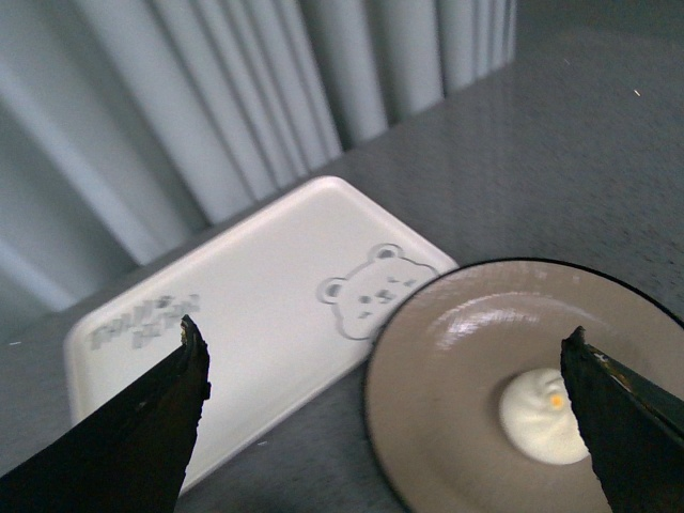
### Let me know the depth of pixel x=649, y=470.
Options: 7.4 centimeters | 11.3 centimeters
7.4 centimeters

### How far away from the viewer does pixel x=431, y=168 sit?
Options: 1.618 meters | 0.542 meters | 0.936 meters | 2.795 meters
0.542 meters

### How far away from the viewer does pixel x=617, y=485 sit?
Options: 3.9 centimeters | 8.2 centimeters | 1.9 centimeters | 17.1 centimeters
8.2 centimeters

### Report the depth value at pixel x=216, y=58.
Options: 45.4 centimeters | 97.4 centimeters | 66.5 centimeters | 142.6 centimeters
45.4 centimeters

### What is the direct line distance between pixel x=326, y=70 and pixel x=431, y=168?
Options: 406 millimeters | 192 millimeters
192 millimeters

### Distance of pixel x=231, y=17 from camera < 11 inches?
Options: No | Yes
No

